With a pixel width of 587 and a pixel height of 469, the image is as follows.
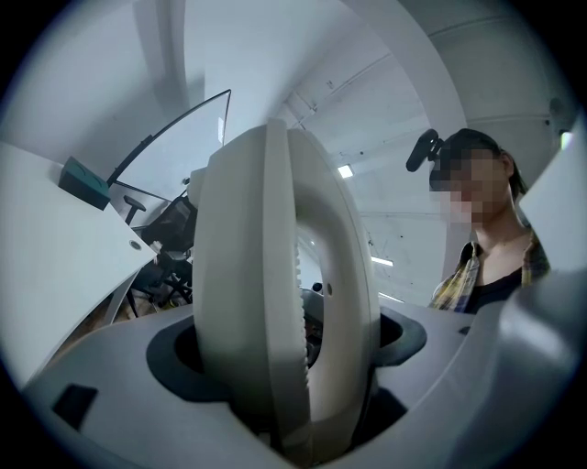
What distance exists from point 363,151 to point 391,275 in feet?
14.982

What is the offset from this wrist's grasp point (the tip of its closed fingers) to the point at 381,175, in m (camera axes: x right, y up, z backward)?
(1.469, 0.991, -1.899)

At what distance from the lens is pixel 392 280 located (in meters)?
4.606

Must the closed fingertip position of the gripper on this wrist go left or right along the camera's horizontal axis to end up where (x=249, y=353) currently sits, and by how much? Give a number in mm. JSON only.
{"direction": "left", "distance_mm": 30}

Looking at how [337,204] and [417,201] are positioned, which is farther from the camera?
[417,201]

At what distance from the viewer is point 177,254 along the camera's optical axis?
0.815 metres

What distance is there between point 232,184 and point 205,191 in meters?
0.018

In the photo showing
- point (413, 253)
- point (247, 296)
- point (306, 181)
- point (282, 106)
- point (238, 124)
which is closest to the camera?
point (247, 296)

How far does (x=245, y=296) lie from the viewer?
0.200ft

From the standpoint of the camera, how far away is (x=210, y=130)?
2.902 ft

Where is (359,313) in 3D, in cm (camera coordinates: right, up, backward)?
(3.9, -5.0, -7.1)

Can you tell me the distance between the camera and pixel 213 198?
0.073 metres

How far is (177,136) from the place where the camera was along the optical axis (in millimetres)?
619

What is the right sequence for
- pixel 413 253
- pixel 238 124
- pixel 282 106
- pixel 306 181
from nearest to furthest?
pixel 306 181, pixel 238 124, pixel 282 106, pixel 413 253

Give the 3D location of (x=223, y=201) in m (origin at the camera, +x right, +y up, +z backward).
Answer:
(-0.039, 0.016, -0.072)

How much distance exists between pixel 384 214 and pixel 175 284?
3.691 meters

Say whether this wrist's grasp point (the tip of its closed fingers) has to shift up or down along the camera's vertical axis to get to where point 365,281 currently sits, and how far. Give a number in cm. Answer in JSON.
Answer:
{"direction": "up", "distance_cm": 2.3}

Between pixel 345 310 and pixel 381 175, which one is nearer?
pixel 345 310

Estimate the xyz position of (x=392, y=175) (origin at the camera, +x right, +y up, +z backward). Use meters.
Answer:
(1.593, 0.899, -1.867)

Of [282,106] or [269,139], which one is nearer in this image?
[269,139]

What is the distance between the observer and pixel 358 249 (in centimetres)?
7.7

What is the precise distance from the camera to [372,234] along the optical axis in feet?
11.173

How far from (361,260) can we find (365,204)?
3161 mm

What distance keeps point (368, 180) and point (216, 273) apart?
109.30 inches

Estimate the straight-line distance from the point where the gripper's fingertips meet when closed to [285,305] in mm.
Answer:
58

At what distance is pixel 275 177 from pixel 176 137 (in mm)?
1080

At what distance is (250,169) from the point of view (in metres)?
0.075
